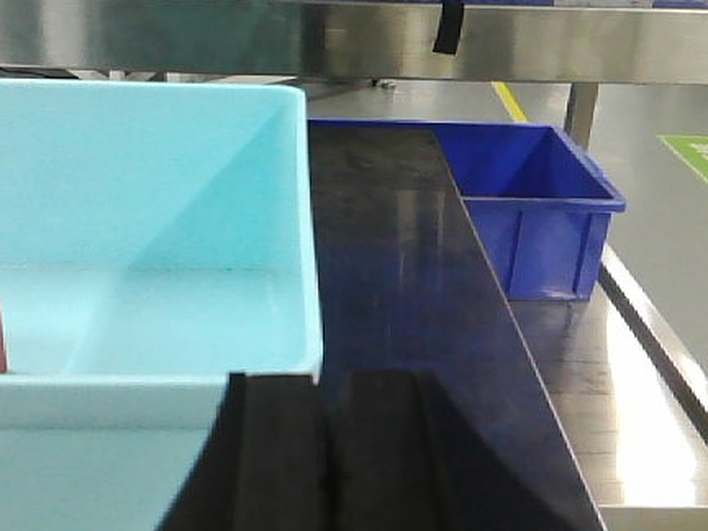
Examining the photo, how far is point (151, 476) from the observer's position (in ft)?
0.647

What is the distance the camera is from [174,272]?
1.362 ft

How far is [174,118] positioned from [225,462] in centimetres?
30.9

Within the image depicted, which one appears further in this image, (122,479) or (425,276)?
(425,276)

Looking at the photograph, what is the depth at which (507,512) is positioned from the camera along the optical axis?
0.278ft

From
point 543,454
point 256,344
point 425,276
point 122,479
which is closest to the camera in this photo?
point 122,479

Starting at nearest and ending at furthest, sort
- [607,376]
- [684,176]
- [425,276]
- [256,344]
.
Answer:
[256,344] → [425,276] → [607,376] → [684,176]

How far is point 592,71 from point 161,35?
32.9 cm

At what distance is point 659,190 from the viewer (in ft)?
8.402

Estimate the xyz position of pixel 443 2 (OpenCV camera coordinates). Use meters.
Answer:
(0.067, -0.199, 0.602)

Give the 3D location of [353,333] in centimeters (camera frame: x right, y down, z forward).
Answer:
(-0.1, 3.2, 38.4)

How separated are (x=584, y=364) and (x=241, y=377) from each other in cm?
107.0

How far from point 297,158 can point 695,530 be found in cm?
74.4

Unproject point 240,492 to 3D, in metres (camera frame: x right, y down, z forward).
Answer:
(-0.012, 0.024, 0.088)

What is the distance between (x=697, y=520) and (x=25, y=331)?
0.755 m

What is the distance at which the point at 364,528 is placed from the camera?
0.083m

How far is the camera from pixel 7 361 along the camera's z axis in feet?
1.095

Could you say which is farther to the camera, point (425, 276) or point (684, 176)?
point (684, 176)

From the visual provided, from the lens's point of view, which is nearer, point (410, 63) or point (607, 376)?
point (410, 63)

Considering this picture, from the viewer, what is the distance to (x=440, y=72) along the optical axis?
0.615m

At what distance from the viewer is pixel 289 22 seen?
591mm

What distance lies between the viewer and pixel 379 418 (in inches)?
3.97

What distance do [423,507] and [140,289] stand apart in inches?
13.09
